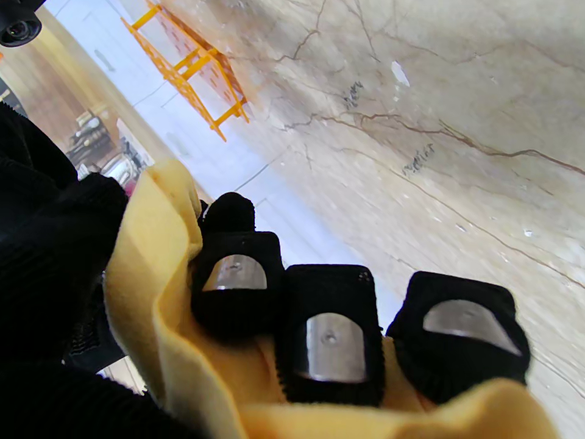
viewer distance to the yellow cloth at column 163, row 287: 0.072 m
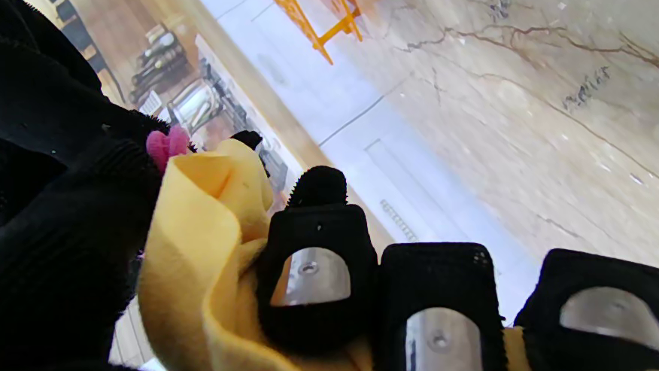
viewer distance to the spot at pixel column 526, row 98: 0.226 m
